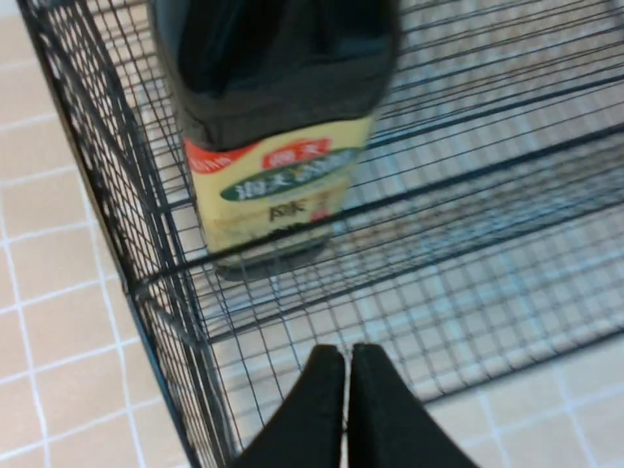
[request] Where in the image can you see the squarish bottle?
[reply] x=276, y=163
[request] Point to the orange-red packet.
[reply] not found
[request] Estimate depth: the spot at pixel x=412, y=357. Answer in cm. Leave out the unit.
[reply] 34.2
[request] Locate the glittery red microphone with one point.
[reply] no glittery red microphone visible
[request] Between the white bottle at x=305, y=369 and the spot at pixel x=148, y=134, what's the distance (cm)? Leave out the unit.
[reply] not in this picture
